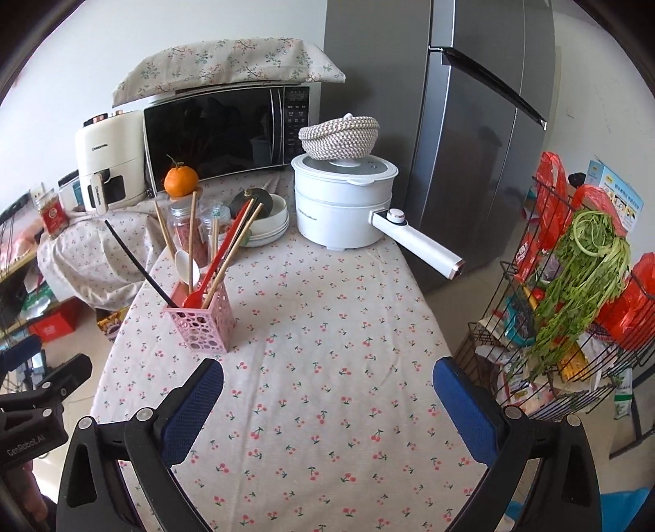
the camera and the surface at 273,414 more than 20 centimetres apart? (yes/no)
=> yes
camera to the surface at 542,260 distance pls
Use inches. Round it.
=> 12 inches
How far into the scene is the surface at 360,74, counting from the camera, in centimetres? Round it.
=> 56 centimetres
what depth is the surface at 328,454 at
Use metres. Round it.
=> 0.25 metres
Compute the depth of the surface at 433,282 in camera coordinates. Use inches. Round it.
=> 35 inches
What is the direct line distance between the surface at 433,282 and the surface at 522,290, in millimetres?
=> 528 millimetres
